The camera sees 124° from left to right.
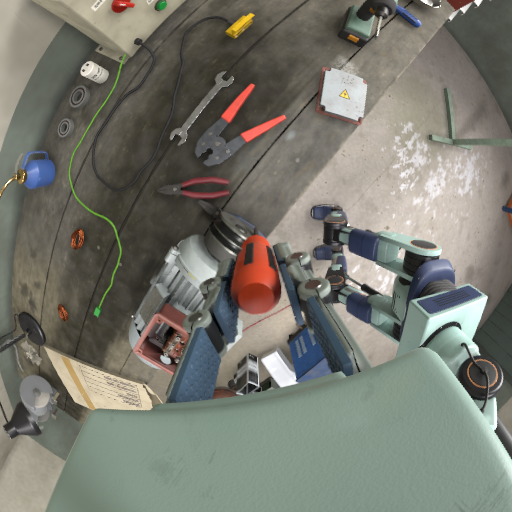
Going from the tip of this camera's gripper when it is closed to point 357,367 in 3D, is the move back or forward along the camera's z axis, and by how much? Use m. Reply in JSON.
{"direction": "back", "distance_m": 0.104}

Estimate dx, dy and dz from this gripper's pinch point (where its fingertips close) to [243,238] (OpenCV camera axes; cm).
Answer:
(-2.2, -4.4, 22.8)

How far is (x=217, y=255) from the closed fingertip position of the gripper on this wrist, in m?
0.25

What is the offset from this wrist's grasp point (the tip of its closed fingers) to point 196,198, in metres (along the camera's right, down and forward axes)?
(-0.136, -0.145, 0.342)

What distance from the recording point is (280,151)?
0.48m

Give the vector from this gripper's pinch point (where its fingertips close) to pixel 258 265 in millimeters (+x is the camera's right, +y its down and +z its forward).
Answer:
(0, -9, -32)

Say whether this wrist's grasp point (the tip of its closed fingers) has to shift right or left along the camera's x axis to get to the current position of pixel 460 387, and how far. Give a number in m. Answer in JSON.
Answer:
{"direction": "right", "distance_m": 0.036}

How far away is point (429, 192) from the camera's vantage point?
128.8 cm

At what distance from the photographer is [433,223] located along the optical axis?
1366 mm

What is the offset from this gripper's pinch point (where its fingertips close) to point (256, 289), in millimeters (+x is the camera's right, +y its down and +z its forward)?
(-1, 4, -42)

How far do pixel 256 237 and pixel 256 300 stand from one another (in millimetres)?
96

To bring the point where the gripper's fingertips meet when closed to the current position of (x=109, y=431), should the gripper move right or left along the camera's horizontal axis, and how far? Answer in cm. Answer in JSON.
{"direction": "left", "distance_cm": 3.8}

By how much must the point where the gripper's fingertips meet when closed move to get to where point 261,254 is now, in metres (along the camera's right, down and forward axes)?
(0.002, -0.016, -0.013)

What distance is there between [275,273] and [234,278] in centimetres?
2.5

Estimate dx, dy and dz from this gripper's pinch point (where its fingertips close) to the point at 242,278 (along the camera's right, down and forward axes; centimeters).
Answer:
(-0.9, -0.2, -3.9)

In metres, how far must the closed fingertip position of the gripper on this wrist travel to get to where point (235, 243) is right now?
0.24

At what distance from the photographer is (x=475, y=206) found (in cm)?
131.7

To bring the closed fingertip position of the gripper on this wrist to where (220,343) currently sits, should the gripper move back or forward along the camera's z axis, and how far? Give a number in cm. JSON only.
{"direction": "back", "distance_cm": 5.2}

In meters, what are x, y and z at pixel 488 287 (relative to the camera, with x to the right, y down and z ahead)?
(2.454, 0.332, 1.609)

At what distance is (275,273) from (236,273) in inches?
0.92
